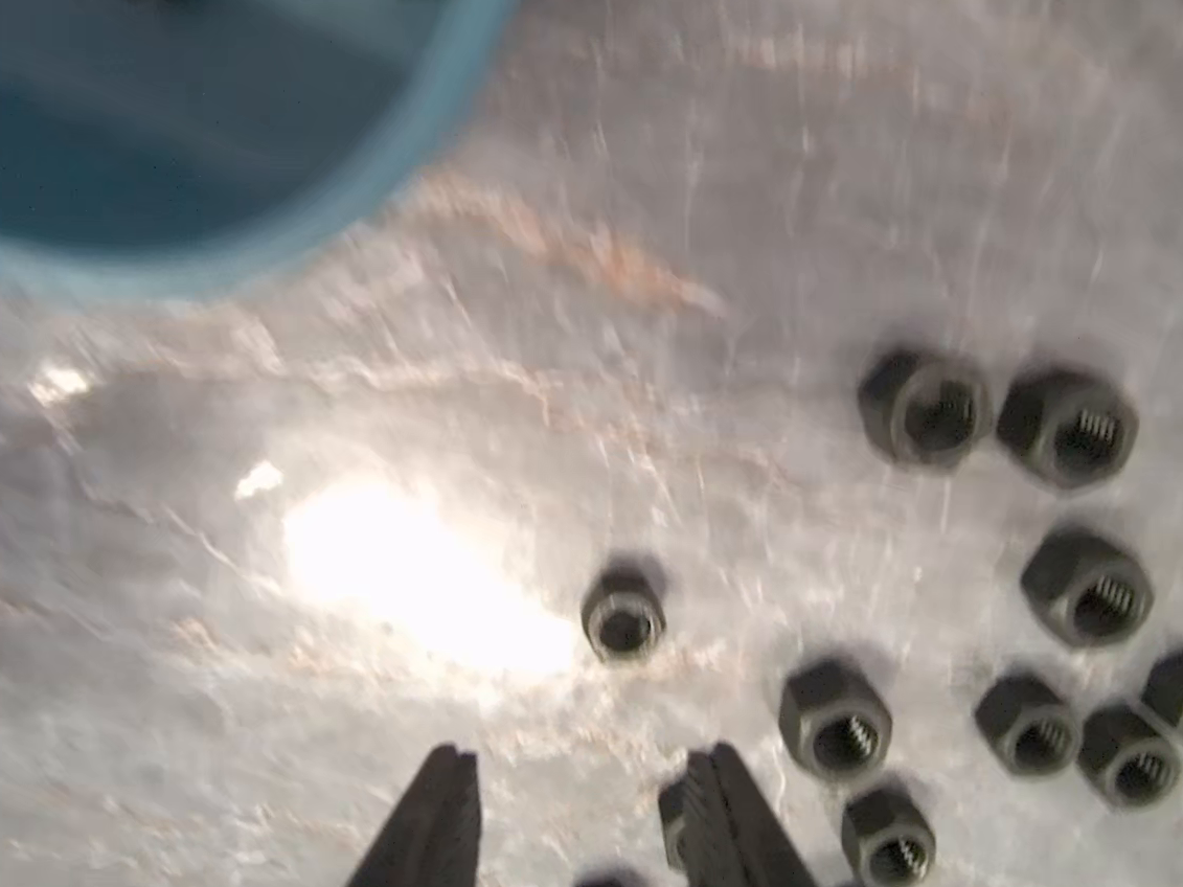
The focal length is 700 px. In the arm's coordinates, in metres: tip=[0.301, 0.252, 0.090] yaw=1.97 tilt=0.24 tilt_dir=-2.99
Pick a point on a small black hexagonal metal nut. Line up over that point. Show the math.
Small black hexagonal metal nut: at (833, 710)
Spot straight below the gripper: (558, 545)
Error right in the image ≈ 0.065 m
Error up in the image ≈ -0.035 m
Image right, in the arm's axes = (cos(yaw), sin(yaw)) = (cos(1.97), sin(1.97)) = (-0.389, 0.921)
Image up, in the arm's axes = (-sin(yaw), cos(yaw)) = (-0.921, -0.389)
Move = error right × image right + error up × image up = 0.065 × (-0.389, 0.921) + (-0.035) × (-0.921, -0.389) = (0.007, 0.073) m
Target = tip + move = (0.301, 0.252) + (0.007, 0.073) = (0.308, 0.325) m
Length of the move = √(0.007² + 0.073²) = 0.073 m
Lined up to begin with (within 0.02 m)? 0.073 ≥ 0.02, so no
